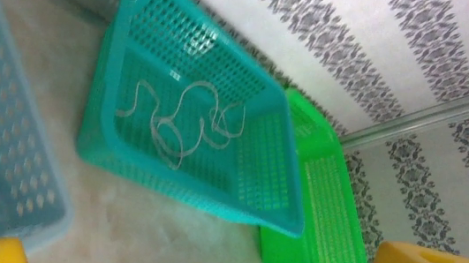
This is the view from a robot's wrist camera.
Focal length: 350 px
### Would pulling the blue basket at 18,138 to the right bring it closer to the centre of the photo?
Yes.

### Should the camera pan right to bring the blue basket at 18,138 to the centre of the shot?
No.

